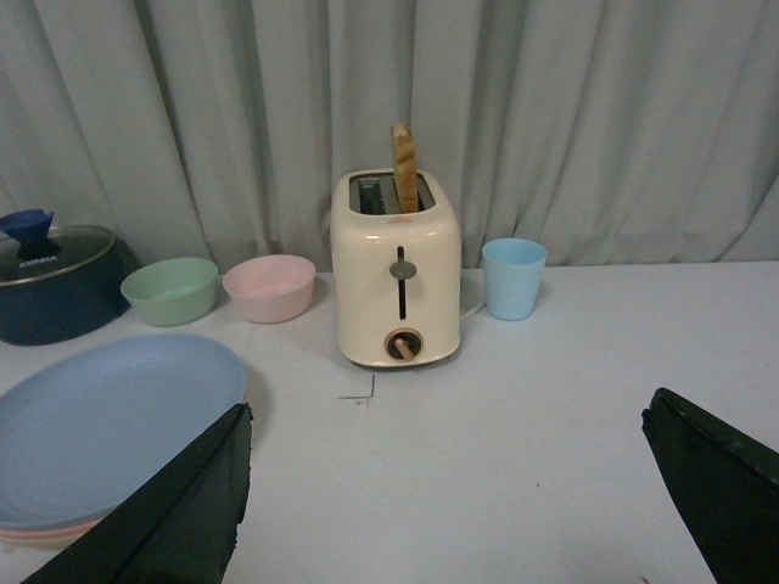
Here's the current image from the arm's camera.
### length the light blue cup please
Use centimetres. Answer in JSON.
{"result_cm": 10.6}

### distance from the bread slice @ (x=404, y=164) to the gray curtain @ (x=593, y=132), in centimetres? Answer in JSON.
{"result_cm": 27.4}

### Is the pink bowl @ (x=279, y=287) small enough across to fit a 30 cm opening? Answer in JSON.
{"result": true}

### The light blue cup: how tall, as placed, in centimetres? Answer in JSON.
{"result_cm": 8.2}

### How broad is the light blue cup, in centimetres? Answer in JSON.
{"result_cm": 6.4}

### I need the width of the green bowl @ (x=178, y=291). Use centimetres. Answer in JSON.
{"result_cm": 11.4}

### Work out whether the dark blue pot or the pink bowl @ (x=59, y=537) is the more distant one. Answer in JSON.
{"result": "dark blue pot"}

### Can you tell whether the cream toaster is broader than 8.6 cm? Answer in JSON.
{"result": true}

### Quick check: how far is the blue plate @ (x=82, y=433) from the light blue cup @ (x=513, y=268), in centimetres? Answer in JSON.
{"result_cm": 47.3}

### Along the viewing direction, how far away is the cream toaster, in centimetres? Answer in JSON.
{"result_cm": 43.1}

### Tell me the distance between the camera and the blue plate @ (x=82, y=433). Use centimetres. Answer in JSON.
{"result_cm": 45.0}

